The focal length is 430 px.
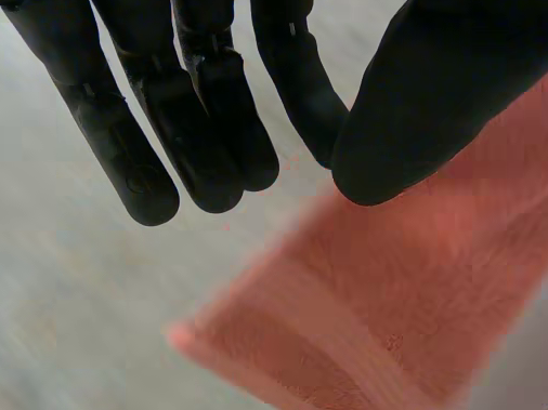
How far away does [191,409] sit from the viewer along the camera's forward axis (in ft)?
1.73

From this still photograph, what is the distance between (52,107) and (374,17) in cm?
48.7

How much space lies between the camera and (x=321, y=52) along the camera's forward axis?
2.088 ft

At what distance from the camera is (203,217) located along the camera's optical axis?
0.57 m

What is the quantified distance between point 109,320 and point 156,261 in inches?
3.72

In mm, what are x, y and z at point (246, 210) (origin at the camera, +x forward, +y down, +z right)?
(580, 8, -38)

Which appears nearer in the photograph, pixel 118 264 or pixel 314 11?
pixel 118 264

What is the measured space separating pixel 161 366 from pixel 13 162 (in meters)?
0.33

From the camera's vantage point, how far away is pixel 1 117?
56.2 cm

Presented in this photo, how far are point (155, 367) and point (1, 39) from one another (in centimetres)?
49.4

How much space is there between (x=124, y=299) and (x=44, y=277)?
10.4cm

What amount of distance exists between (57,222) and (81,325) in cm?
13.7

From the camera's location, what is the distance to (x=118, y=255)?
54.9 centimetres

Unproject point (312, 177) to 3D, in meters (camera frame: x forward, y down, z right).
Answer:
(0.600, -0.038, 0.054)

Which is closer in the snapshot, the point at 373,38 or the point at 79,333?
the point at 79,333

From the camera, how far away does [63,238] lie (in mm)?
544

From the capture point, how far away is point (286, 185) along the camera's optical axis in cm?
59.3

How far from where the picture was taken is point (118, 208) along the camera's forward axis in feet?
1.84

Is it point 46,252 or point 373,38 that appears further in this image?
point 373,38

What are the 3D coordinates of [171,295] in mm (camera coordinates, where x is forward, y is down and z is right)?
(548, 119, -133)

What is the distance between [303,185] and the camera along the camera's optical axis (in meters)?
0.60
